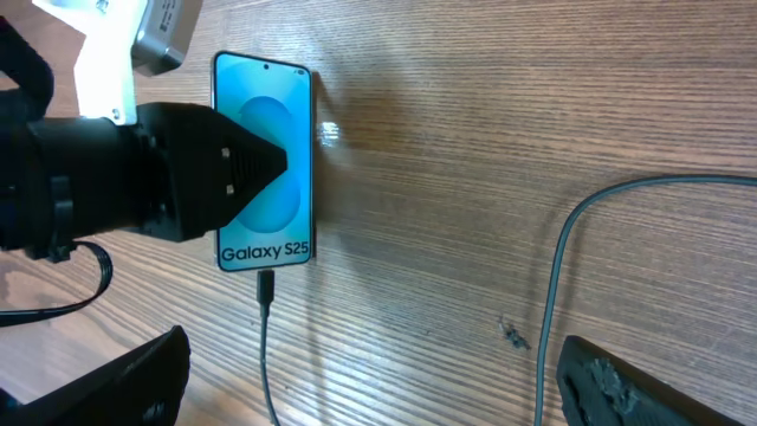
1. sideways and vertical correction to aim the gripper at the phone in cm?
Left 7.7 cm, up 4.1 cm
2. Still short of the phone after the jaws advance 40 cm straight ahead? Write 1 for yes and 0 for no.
0
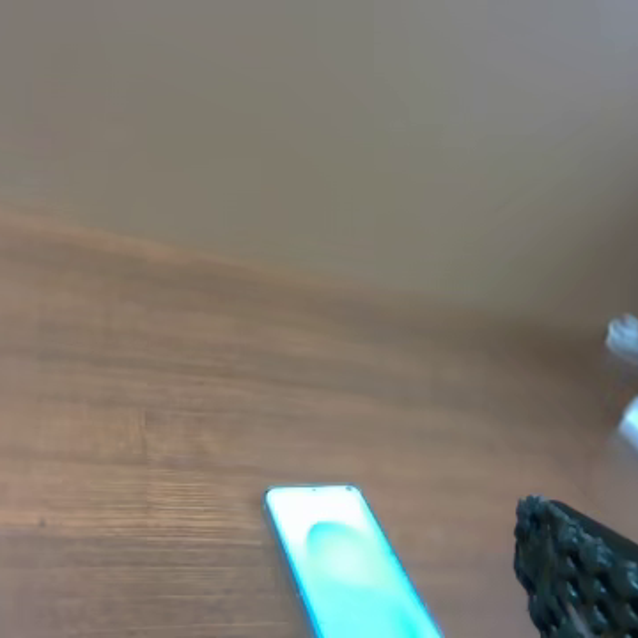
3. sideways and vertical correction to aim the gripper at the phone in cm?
Right 5.2 cm, down 19.2 cm
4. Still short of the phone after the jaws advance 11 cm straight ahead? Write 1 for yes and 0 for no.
1
